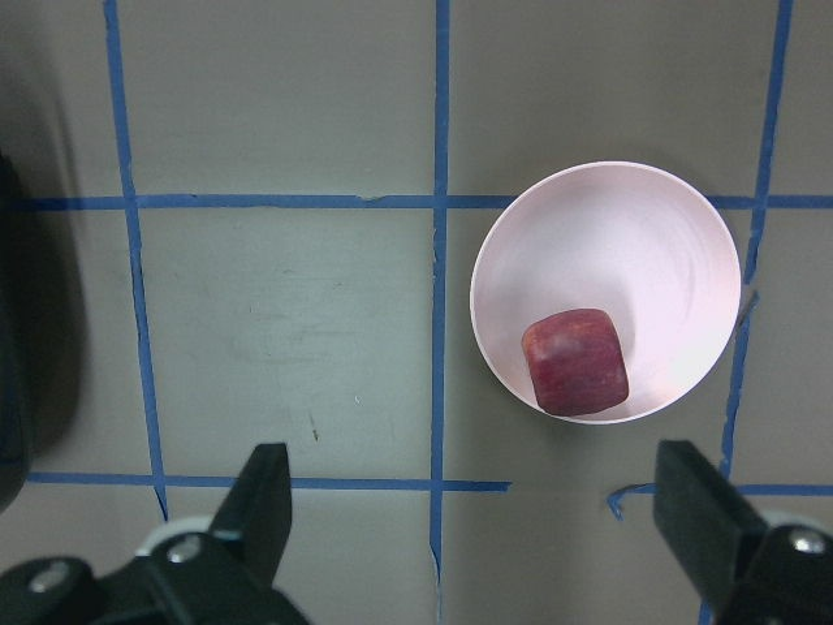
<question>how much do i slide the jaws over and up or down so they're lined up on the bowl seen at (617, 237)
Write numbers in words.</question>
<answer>right twelve centimetres, then up three centimetres</answer>
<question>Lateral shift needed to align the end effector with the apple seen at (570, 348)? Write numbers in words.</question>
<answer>right eight centimetres</answer>
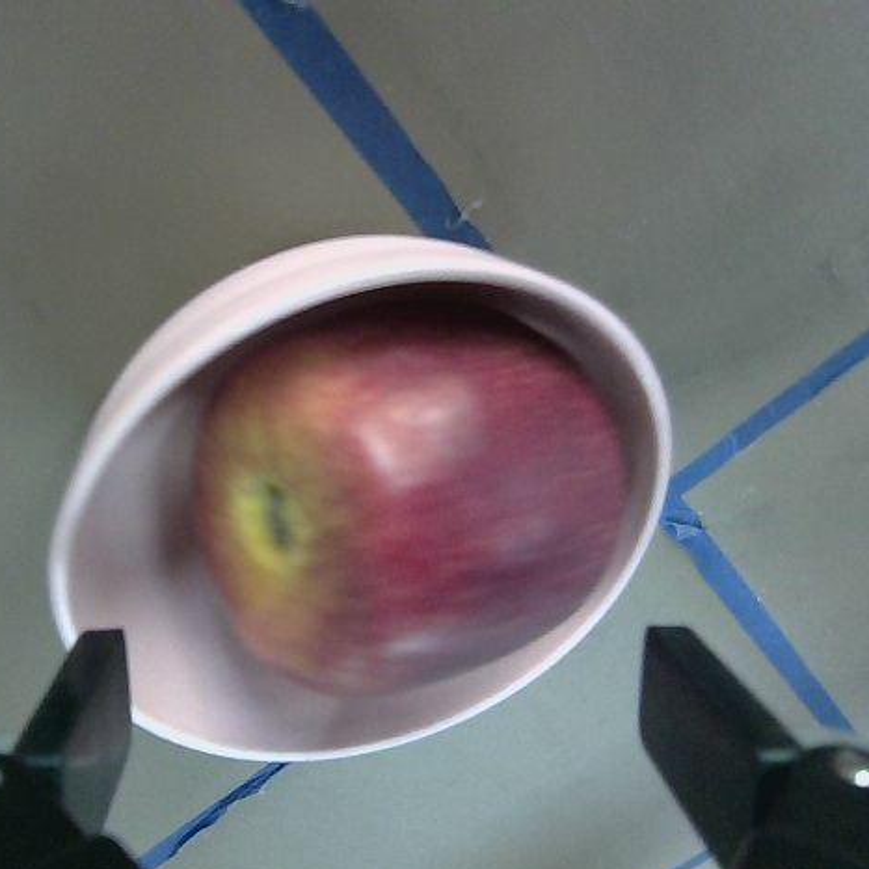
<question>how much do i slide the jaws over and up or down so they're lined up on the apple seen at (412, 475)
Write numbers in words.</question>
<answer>right zero centimetres, then up three centimetres</answer>
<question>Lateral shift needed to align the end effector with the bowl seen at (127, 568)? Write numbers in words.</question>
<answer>left six centimetres</answer>
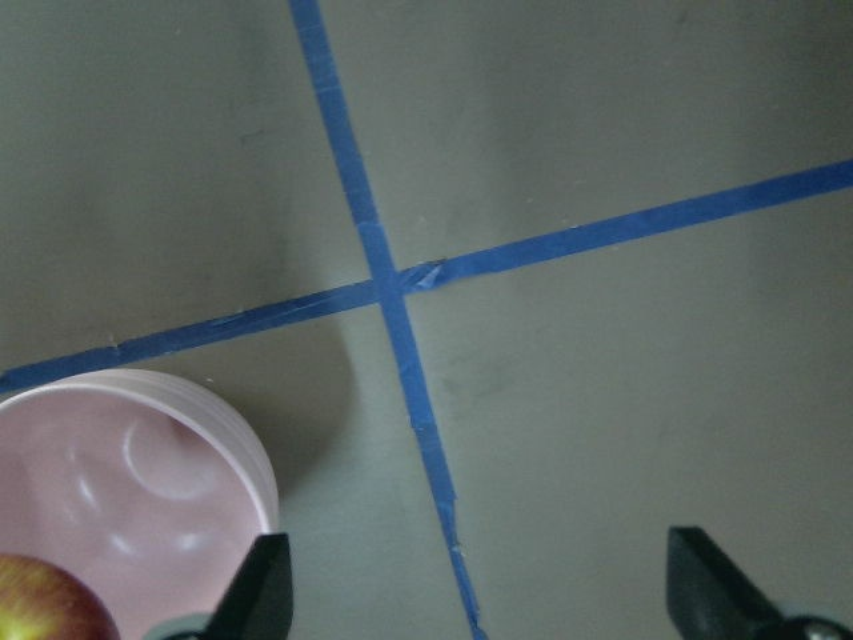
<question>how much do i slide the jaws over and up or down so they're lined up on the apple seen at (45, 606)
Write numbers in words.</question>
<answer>left twelve centimetres, then down three centimetres</answer>
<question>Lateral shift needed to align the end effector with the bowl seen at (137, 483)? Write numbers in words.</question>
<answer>left fifteen centimetres</answer>
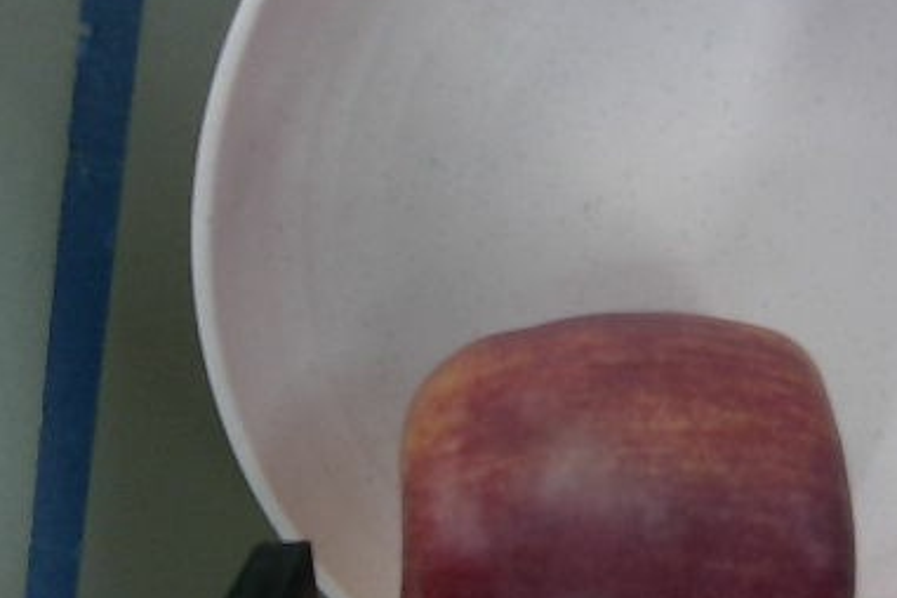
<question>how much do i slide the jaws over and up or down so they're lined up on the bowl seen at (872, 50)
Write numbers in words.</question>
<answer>right four centimetres, then up seven centimetres</answer>
